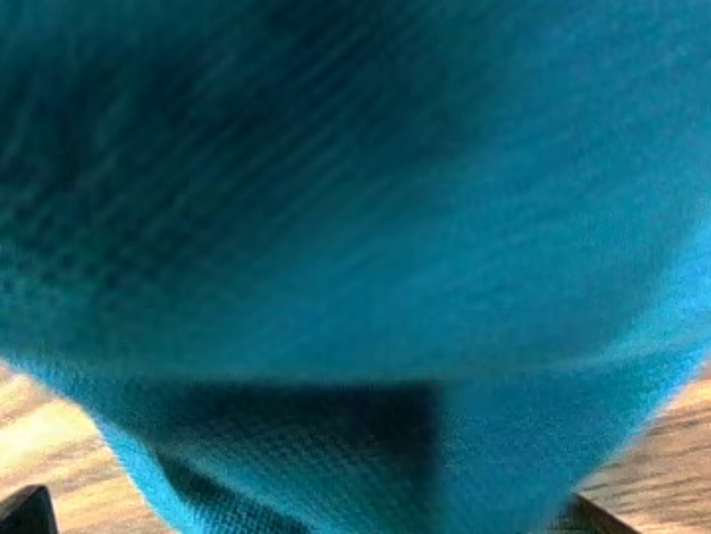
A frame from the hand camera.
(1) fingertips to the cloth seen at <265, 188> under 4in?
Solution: yep
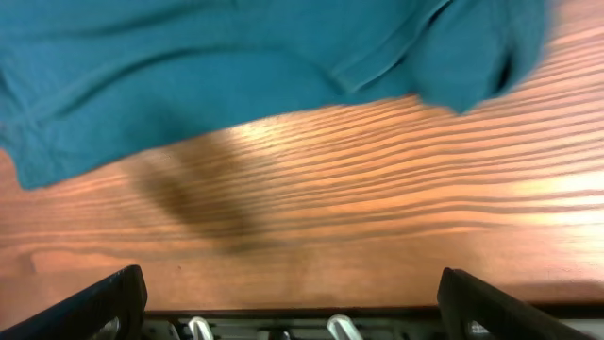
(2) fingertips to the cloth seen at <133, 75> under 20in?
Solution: yep
